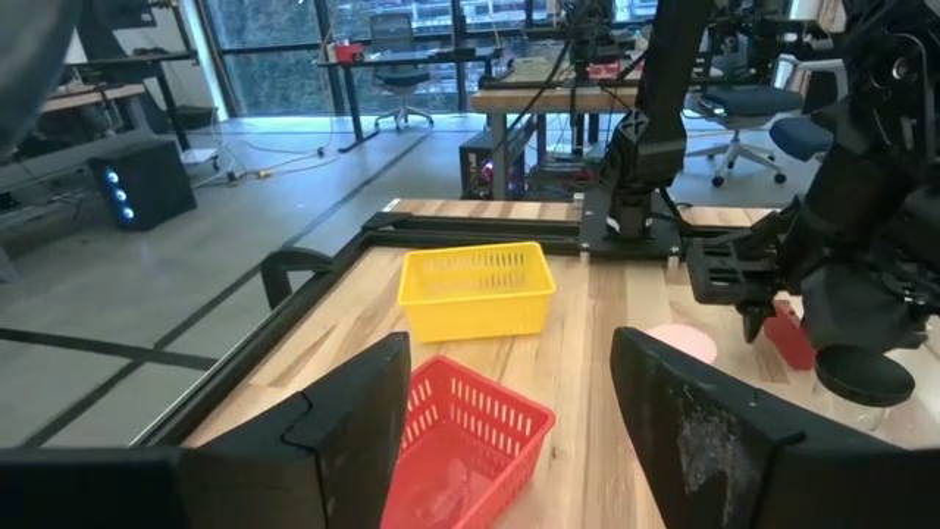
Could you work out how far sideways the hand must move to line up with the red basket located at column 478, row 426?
0.7 cm to the left.
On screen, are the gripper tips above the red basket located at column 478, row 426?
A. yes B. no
A. yes
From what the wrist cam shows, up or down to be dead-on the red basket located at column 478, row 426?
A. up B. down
B. down
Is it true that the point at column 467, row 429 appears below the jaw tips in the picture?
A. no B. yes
B. yes
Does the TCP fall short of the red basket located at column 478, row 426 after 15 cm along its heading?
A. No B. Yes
B. Yes
